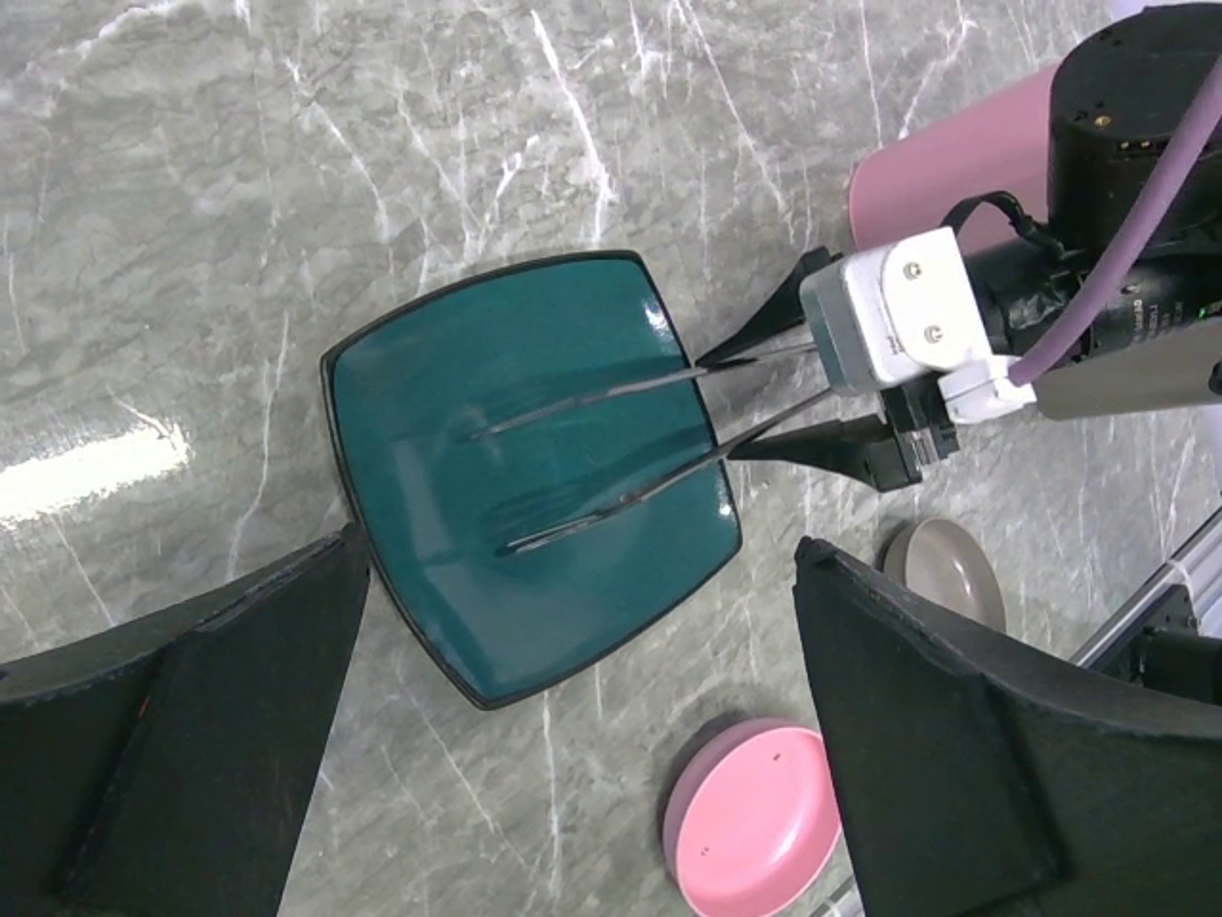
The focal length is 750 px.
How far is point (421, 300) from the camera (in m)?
0.322
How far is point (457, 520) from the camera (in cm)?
33.1
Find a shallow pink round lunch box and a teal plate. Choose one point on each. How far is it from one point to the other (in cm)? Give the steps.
Shallow pink round lunch box: at (753, 816), depth ≈ 42.0 cm
Teal plate: at (506, 342), depth ≈ 34.4 cm
Gap in the image plane ≈ 28.5 cm
Depth gap = 42.0 − 34.4 = 7.6 cm
Straight-line distance = √(gap in the image plane² + depth gap²) = √(28.5² + 7.6²) = 29.5 cm
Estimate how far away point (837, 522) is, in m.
0.476
